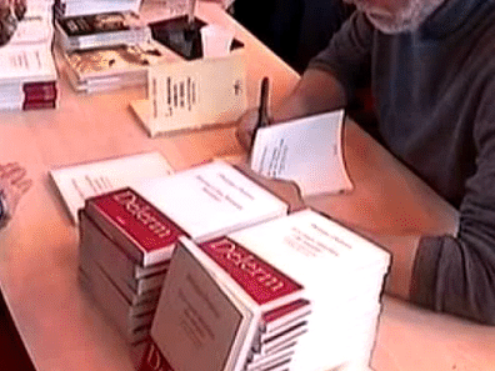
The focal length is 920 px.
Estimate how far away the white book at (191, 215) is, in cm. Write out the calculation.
Edges: (85, 205), (286, 212)
Physical size ≈ 23.9 cm
Size in pixels = √((286 − 85)² + (212 − 205)²) = 201 px
Distance from the camera = focal length × physical size / size in pixels = 920 × 23.9 / 201 = 109.4 cm
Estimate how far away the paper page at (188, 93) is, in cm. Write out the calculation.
Edges: (129, 105), (246, 84)
Physical size ≈ 20.8 cm
Size in pixels = √((246 − 129)² + (105 − 84)²) = 119 px
Distance from the camera = focal length × physical size / size in pixels = 920 × 20.8 / 119 = 160.8 cm
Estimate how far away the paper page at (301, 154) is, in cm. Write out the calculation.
Edges: (250, 153), (343, 153)
Physical size ≈ 14.7 cm
Size in pixels = 343 − 250 = 93 px
Distance from the camera = focal length × physical size / size in pixels = 920 × 14.7 / 93 = 145.4 cm
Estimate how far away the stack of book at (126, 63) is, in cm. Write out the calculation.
Edges: (65, 72), (180, 58)
Physical size ≈ 22.3 cm
Size in pixels = √((180 − 65)² + (72 − 58)²) = 116 px
Distance from the camera = focal length × physical size / size in pixels = 920 × 22.3 / 116 = 176.9 cm
